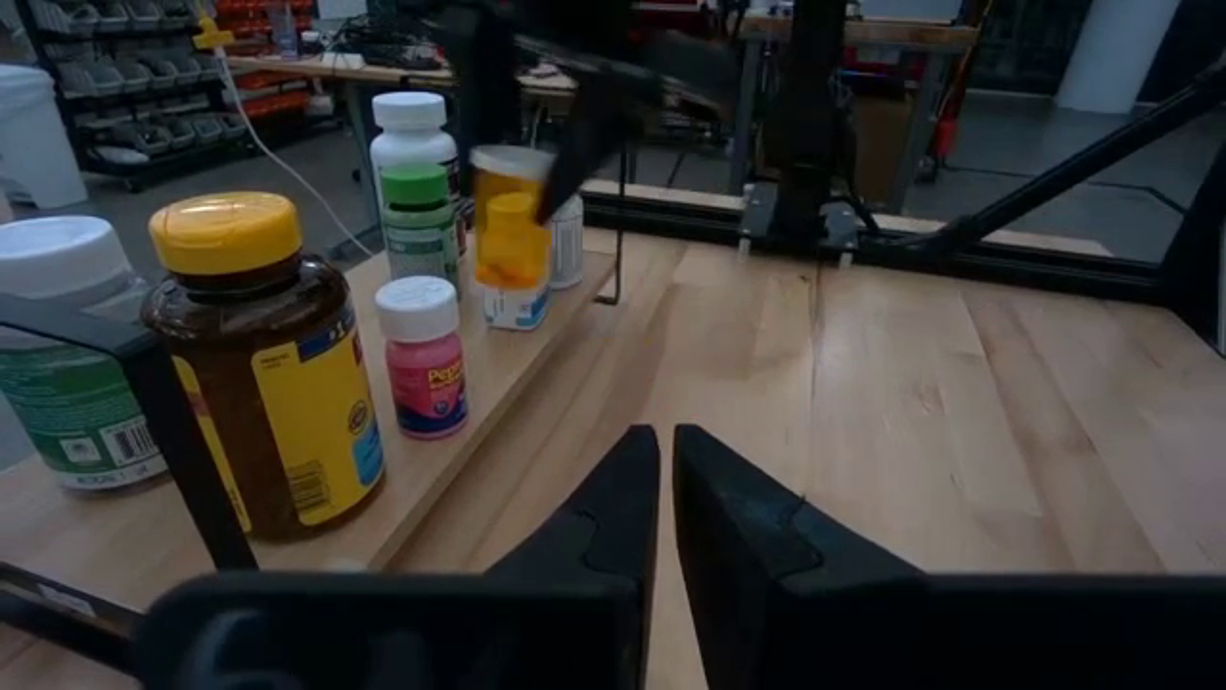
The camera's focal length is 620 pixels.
<question>Of the two sideways gaps around the yellow lid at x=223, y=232, is the gap to the left border the larger one?</question>
<answer>No</answer>
<question>Would the yellow lid have to shift right in the image to move horizontally toward the pink medicine bottle at x=414, y=299?</question>
<answer>Yes</answer>
<question>Would the yellow lid need a longer hook than the small white bottle at x=410, y=112 to pull it in to the camera?</question>
<answer>No</answer>
<question>Suppose you stand behind the camera facing the same way. Which shoulder, right or left, is the small white bottle at x=410, y=112 farther from?</question>
<answer>Right</answer>
<question>Would the small white bottle at x=410, y=112 appear on the left or right if this photo were shown mirrored?</question>
<answer>Right</answer>
